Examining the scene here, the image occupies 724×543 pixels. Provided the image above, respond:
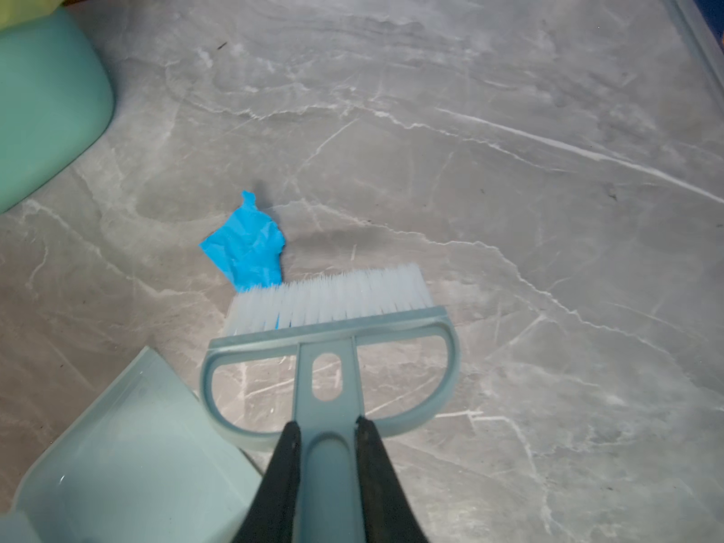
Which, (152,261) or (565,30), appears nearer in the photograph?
(152,261)

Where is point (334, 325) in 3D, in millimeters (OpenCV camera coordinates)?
(-12, 20, 123)

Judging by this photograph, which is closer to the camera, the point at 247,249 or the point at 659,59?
the point at 247,249

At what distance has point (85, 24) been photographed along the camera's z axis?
0.887ft

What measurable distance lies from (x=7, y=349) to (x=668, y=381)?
464 mm

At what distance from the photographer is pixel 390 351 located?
0.214 metres

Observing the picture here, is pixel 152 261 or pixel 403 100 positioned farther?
pixel 403 100

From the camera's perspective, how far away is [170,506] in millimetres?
194

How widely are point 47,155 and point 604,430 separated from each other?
1.444 feet

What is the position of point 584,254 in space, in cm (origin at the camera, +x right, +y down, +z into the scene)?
(15.1, -1.1, 22.8)

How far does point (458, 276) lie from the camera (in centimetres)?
22.4

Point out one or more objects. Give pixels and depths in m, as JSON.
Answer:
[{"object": "pale-blue plastic hand brush", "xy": [329, 329], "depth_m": 0.122}, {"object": "grey marble-patterned table", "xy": [516, 236], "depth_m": 0.230}]

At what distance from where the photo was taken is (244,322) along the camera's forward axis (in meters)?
0.131

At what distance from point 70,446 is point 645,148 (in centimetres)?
46.0

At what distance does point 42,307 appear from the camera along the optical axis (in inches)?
8.55

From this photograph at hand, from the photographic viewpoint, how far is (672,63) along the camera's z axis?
25.6 centimetres

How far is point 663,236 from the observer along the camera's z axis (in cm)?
23.0

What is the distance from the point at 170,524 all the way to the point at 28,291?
0.204m
